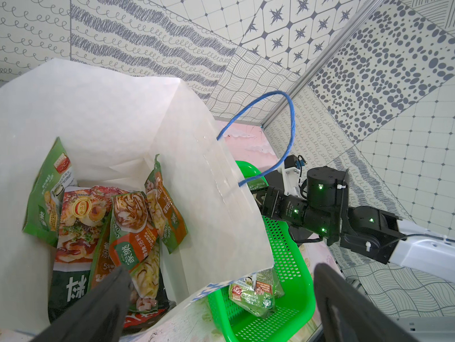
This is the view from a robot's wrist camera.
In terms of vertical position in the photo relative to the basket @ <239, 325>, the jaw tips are further up.
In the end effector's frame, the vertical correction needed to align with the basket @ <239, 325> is 38cm down.
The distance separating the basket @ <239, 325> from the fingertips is 41cm.
